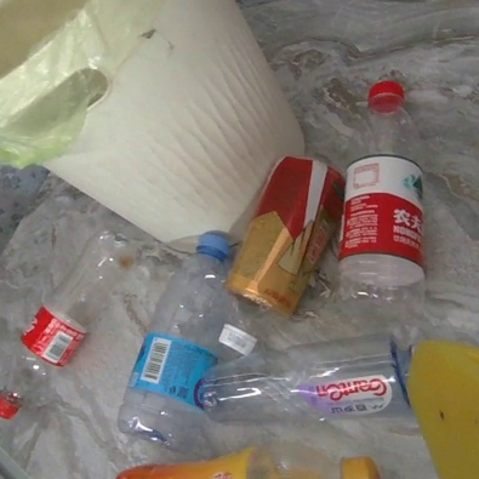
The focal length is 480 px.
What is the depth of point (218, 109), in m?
0.39
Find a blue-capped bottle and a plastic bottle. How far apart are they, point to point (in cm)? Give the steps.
Blue-capped bottle: pixel (160, 411), depth ≈ 38.3 cm
Plastic bottle: pixel (55, 334), depth ≈ 52.7 cm
Offset across the image ≈ 12.2 cm
Depth offset = 52.7 − 38.3 = 14.4 cm
Straight-line distance = √(offset across the image² + depth offset²) = √(12.2² + 14.4²) = 18.9 cm
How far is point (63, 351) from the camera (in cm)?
53.4
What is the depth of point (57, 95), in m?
0.32
